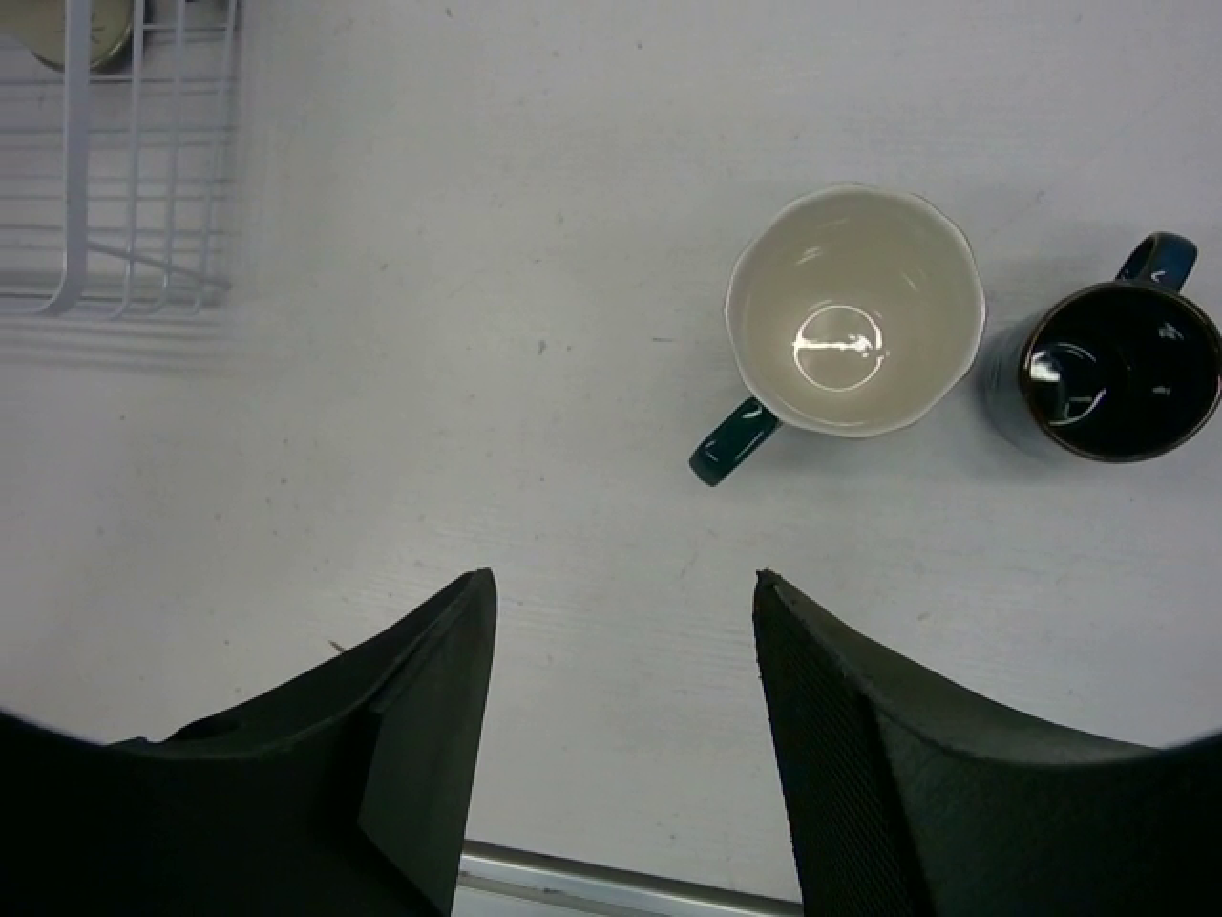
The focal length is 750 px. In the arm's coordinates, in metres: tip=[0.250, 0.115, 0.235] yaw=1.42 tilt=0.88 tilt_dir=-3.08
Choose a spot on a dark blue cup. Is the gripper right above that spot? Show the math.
Dark blue cup: at (1117, 373)
Going straight down, the gripper lands at: (735, 498)
Gap right in the image ≈ 0.159 m
Gap up in the image ≈ 0.056 m
Image right, in the arm's axes = (cos(yaw), sin(yaw)) = (cos(1.42), sin(1.42)) = (0.150, 0.989)
Image up, in the arm's axes = (-sin(yaw), cos(yaw)) = (-0.989, 0.150)
Move = gap right × image right + gap up × image up = 0.159 × (0.150, 0.989) + 0.056 × (-0.989, 0.150) = (-0.032, 0.166) m
Target = tip + move = (0.250, 0.115) + (-0.032, 0.166) = (0.218, 0.281) m
Length of the move = √((-0.032)² + 0.166²) = 0.169 m
Lined up (within 0.02 m)? 0.169 ≥ 0.02, so no
